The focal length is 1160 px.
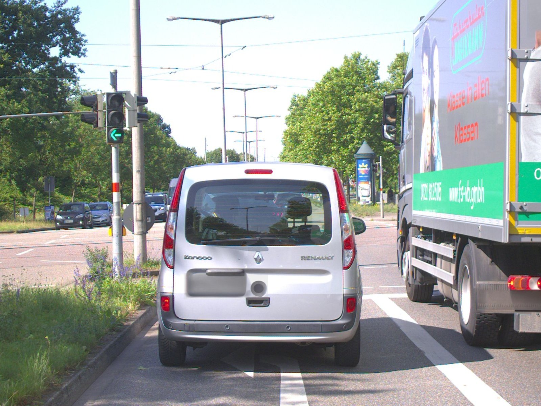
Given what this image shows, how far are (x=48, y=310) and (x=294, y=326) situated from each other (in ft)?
12.2

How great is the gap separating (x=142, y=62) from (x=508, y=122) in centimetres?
1288

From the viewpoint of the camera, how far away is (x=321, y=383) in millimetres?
9245

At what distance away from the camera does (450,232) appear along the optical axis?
13.4 metres

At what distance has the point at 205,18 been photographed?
57.2 meters

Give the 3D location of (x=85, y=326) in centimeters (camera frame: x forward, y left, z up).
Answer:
(1106, 177, -118)

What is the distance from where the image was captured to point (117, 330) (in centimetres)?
1127

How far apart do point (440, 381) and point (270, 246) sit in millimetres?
1777

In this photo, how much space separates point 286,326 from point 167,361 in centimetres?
110

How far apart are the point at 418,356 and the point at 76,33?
64.1 m

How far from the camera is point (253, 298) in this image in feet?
31.1

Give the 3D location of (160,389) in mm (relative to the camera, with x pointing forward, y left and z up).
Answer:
(8994, 854, -1436)

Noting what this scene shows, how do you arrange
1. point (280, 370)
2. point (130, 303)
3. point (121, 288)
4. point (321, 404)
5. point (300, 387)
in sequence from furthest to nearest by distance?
point (121, 288) > point (130, 303) > point (280, 370) > point (300, 387) > point (321, 404)

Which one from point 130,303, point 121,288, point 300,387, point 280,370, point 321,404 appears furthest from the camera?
point 121,288

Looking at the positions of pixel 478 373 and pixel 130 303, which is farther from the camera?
pixel 130 303

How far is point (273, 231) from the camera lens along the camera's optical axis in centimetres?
978

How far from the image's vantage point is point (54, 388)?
7974mm

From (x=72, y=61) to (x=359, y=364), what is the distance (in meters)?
64.9

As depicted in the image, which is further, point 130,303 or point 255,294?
point 130,303

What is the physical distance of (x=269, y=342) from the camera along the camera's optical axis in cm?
919

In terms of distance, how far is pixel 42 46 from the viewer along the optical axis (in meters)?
71.0

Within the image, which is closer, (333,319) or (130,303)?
(333,319)

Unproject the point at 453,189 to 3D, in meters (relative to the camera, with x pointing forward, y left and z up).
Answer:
(12.91, -2.04, 0.15)
